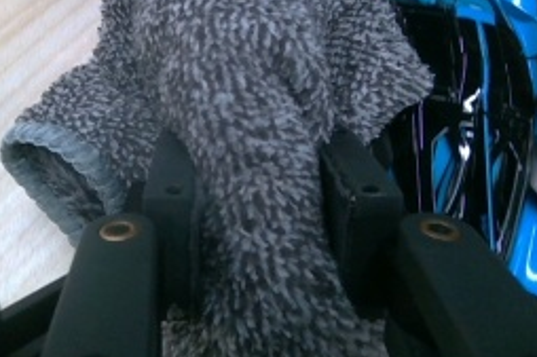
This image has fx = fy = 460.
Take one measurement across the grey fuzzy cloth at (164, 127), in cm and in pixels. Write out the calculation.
Physical size ≈ 7.5 cm
Edges: (13, 127), (381, 127)
Size in pixels = 381 - 13 = 368 px
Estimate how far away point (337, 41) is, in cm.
9.6
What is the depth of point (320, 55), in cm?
8.4
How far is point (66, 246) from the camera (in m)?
0.122
